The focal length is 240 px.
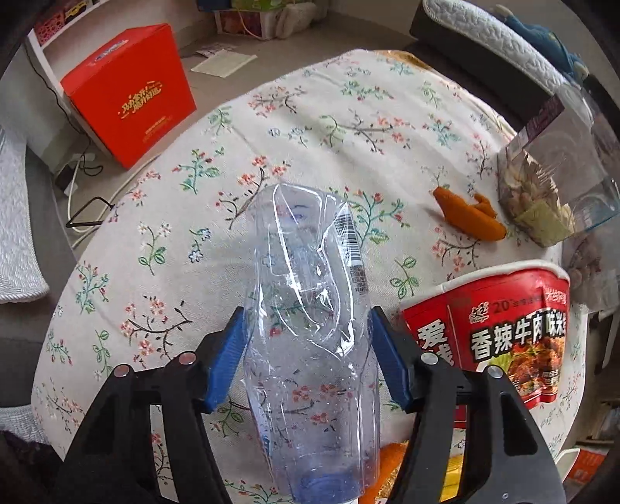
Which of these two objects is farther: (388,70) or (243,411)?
(388,70)

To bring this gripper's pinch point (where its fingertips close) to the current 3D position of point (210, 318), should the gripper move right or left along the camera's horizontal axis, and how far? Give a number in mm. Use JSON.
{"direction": "left", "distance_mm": 59}

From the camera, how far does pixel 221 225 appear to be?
14.3 cm

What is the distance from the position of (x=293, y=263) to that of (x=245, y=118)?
0.471 ft

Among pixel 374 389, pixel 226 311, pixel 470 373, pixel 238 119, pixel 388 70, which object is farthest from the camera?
pixel 388 70

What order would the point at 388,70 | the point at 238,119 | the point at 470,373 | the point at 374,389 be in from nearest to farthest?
the point at 470,373 → the point at 374,389 → the point at 238,119 → the point at 388,70

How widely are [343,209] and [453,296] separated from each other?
7.5 cm

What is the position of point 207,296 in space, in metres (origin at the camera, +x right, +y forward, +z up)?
(-0.060, 0.130, -0.025)

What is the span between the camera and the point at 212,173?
0.153 meters

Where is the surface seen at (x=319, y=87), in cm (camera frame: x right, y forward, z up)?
(0.9, 19.0, 16.0)

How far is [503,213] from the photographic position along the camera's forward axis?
0.163 m

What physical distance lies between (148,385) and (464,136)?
0.949 feet

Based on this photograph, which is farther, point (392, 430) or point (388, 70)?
point (388, 70)

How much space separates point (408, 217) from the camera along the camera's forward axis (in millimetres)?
152

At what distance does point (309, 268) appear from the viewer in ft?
0.346

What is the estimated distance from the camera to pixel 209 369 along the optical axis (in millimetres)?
71

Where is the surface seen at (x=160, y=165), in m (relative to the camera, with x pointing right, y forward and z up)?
(-0.119, 0.154, 0.070)

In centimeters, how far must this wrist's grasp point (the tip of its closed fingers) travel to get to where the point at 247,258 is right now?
5.2

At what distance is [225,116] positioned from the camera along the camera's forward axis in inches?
6.80

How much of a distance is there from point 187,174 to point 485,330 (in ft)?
0.697

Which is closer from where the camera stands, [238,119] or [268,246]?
[268,246]

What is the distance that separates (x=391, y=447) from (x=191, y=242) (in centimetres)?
18.2

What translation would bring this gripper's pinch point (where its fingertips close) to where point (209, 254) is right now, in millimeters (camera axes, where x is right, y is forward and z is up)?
(-63, 8, 36)

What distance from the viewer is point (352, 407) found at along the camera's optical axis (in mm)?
91

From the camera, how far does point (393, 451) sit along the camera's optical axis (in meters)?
0.103

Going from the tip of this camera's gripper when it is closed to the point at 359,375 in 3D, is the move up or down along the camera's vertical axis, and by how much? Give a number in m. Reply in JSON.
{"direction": "down", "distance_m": 0.018}

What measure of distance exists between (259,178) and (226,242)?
49 millimetres
